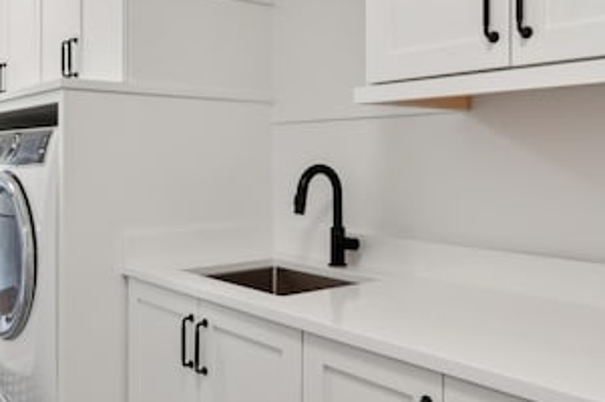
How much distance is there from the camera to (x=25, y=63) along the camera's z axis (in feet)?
9.04

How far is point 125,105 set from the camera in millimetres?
2001

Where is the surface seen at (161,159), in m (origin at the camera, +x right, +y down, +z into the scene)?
(-0.46, -0.13, 2.10)

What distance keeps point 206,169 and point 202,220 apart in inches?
6.7

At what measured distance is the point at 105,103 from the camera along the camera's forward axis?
6.41ft

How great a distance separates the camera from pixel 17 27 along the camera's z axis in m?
2.81

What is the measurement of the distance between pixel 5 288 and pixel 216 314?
36.8 inches

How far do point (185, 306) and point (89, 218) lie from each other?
425mm

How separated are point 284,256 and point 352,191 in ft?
1.19

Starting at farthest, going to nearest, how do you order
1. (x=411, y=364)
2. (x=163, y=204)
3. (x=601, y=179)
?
(x=163, y=204), (x=601, y=179), (x=411, y=364)

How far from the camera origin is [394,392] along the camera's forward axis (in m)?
1.28

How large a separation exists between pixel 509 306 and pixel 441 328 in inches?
12.2

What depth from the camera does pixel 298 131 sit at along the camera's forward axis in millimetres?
2342

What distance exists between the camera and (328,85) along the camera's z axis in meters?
2.25

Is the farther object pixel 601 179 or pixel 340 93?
pixel 340 93

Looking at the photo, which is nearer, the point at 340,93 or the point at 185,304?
the point at 185,304

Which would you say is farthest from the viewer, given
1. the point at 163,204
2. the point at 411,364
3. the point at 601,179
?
the point at 163,204

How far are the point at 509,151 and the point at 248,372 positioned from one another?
0.88 metres

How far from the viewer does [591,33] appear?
50.0 inches

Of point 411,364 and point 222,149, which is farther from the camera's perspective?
point 222,149

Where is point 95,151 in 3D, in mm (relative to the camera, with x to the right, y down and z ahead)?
(-627, -148, 1938)

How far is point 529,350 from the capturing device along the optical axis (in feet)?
4.01

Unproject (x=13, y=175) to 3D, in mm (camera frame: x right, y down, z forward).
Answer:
(-957, -81, 2086)
